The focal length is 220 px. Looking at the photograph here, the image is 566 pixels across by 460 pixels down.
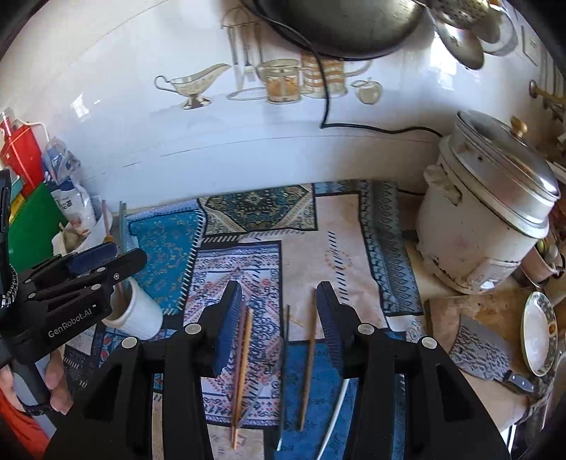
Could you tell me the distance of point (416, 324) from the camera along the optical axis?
0.28 meters

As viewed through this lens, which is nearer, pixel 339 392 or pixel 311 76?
pixel 339 392

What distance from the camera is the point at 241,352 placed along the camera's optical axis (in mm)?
293

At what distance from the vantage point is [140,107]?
11.40 inches

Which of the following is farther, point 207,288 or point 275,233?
point 275,233

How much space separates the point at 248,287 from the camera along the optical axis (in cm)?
36.8

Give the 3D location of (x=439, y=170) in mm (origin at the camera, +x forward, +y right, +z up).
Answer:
(257, 250, 97)

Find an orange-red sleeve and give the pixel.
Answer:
(21,431)

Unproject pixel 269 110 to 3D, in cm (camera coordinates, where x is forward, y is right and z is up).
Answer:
(31.5, -1.2, 20.0)

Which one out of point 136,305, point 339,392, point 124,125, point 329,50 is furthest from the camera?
point 124,125

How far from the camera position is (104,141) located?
0.33 metres

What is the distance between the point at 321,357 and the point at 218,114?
0.41 m

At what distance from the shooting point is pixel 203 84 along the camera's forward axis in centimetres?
27.4

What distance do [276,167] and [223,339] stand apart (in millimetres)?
366

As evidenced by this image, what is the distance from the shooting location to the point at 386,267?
0.36 meters

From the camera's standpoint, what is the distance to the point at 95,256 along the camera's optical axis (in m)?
0.15

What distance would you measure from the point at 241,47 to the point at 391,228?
0.40 metres

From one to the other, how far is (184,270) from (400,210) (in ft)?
1.48
